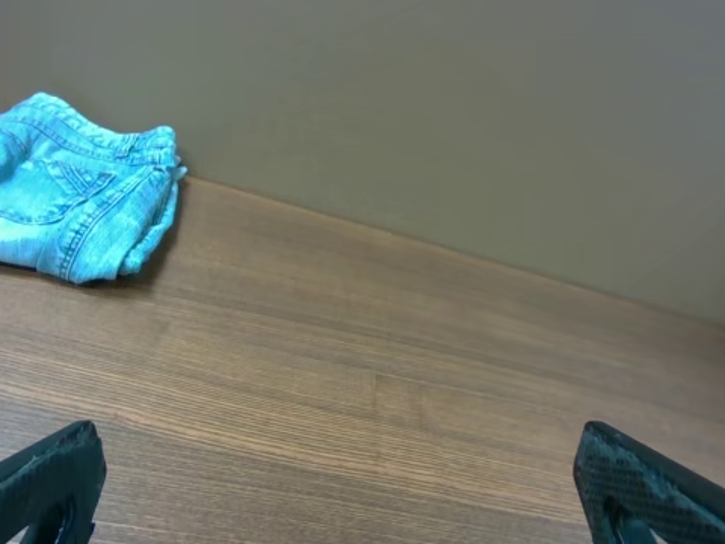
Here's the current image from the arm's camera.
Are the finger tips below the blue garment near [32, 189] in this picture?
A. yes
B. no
A
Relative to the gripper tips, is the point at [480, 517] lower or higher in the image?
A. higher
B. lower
B
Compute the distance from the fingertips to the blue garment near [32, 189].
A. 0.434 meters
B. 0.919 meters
A
